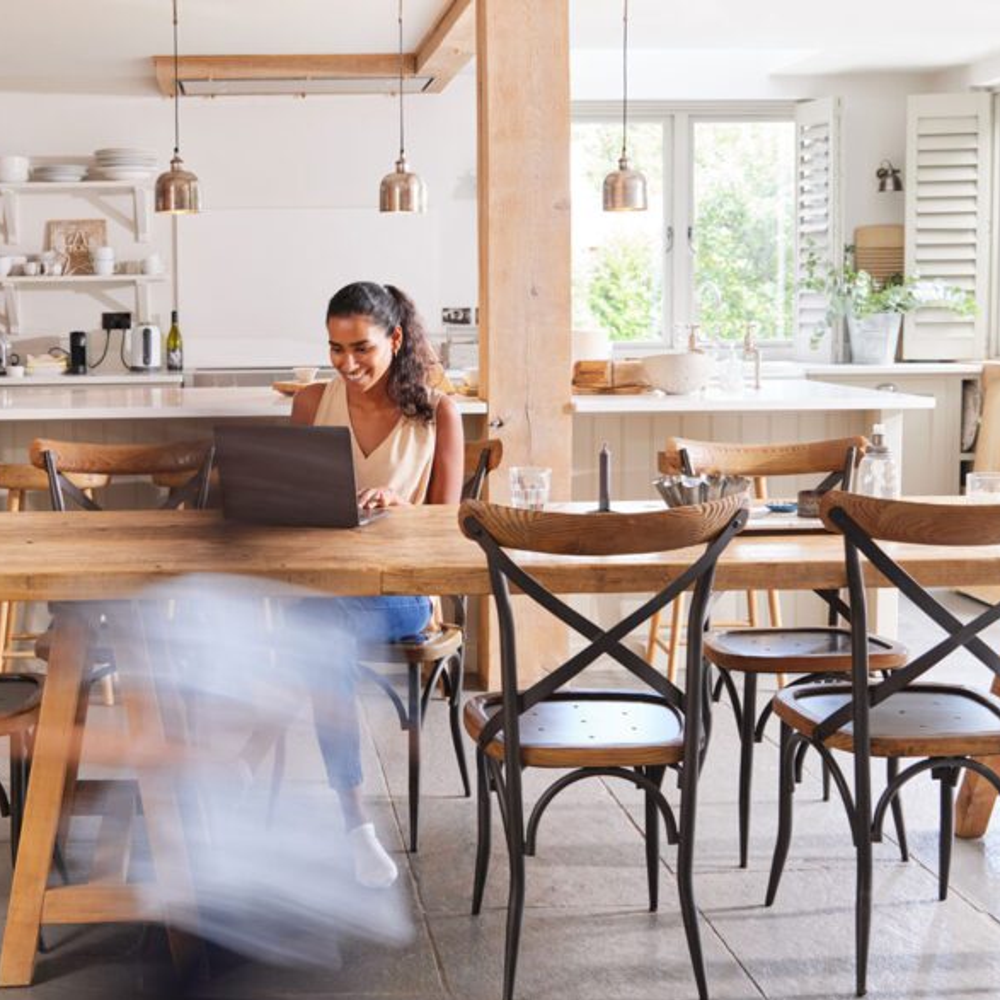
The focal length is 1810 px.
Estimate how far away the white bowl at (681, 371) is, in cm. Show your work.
Endpoints: (643, 375), (711, 371)
True size: about 23.0 cm
Size in the image = sqrt((711 - 643)^2 + (375 - 371)^2) = 68 px
Depth = focal length * true size / size in the image = 1810 * 23.0 / 68 = 612.2 cm
